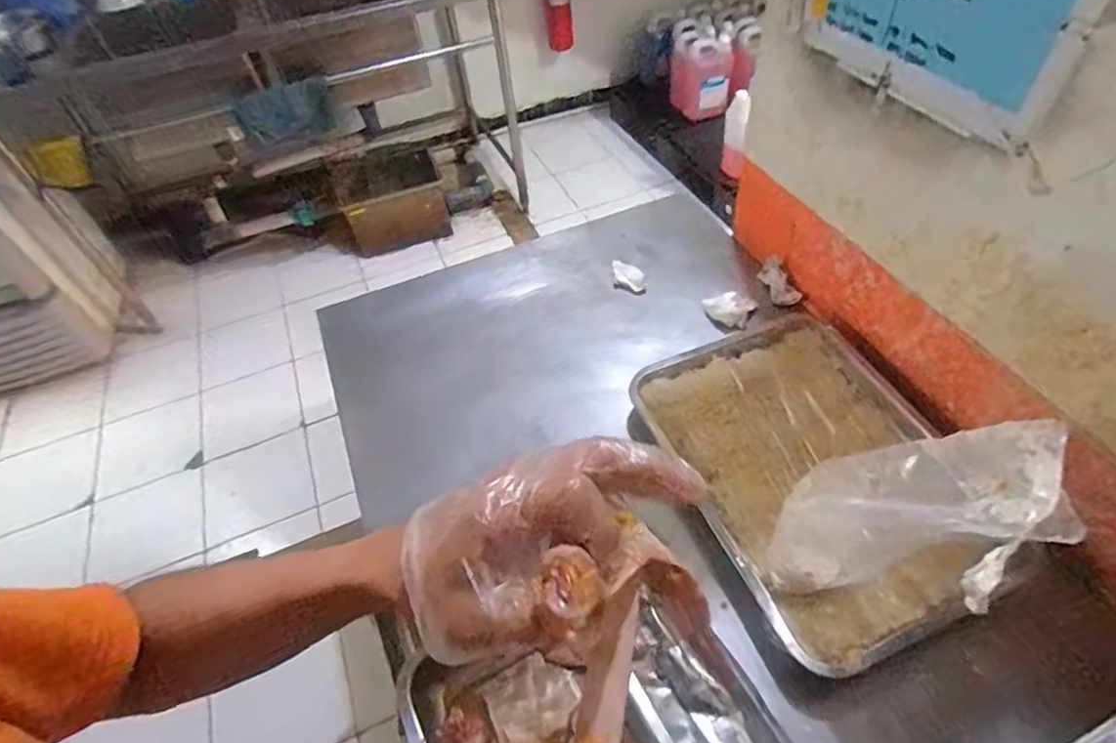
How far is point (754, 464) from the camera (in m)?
0.653
